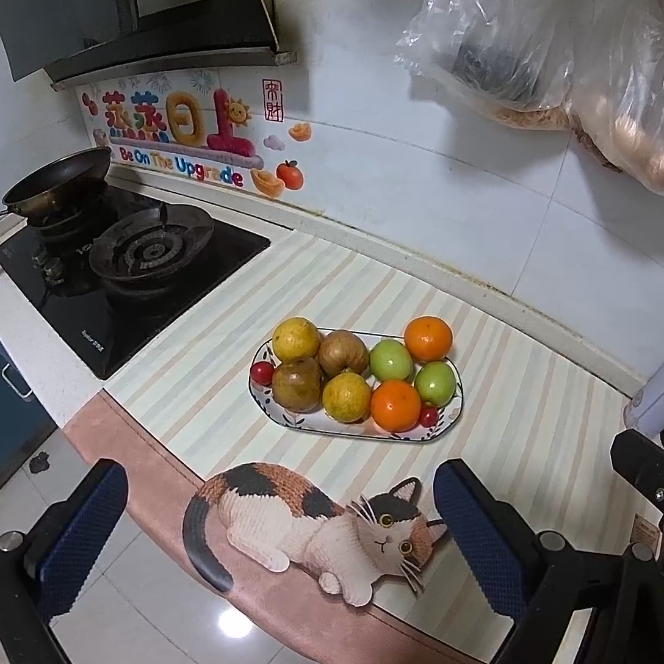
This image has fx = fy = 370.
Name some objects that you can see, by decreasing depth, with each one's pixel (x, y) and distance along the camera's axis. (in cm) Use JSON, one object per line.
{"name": "black frying pan", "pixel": [71, 180], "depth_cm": 68.9}
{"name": "small red fruit", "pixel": [288, 171], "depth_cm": 65.1}
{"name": "yellow fruit", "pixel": [296, 338], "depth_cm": 46.0}
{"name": "small red fruit", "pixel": [262, 373], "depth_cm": 45.9}
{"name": "green fruit", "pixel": [389, 359], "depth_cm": 45.1}
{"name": "brown fruit", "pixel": [340, 351], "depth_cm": 44.8}
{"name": "orange fruit", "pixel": [428, 339], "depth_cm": 44.6}
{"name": "small red fruit", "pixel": [428, 415], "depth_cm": 42.5}
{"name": "green fruit", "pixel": [435, 382], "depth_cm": 42.4}
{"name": "brown fruit", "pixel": [296, 384], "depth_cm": 42.4}
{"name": "yellow fruit", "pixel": [346, 397], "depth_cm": 41.6}
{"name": "orange fruit", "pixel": [395, 405], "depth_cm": 41.1}

